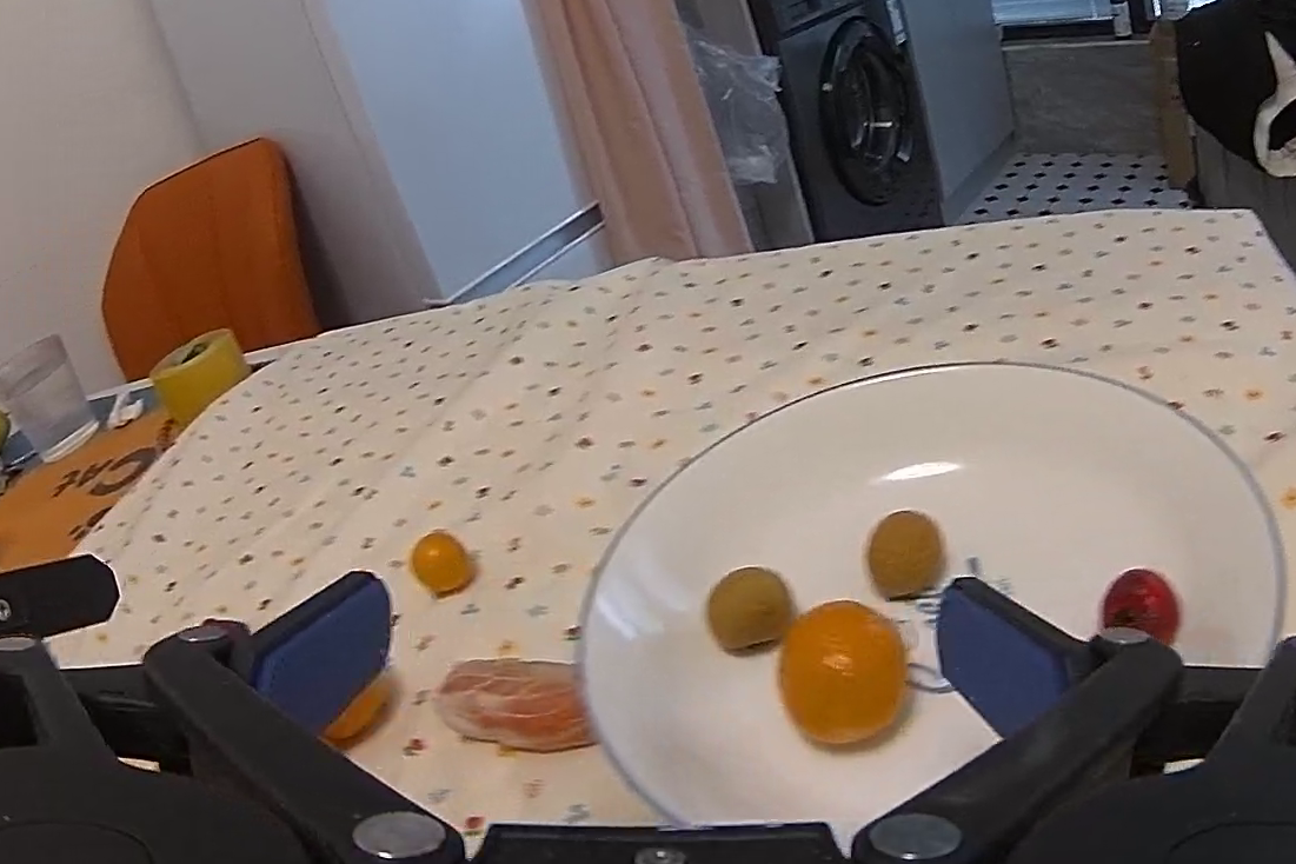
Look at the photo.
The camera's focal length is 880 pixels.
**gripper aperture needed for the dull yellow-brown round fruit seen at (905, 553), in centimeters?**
roughly 2.5 cm

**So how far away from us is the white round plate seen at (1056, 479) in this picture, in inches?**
roughly 11.0 in

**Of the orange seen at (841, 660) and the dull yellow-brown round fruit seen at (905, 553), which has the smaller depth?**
the orange

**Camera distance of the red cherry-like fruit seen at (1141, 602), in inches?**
roughly 8.3 in

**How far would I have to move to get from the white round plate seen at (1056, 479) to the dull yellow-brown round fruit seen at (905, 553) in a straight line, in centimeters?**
roughly 6.4 cm

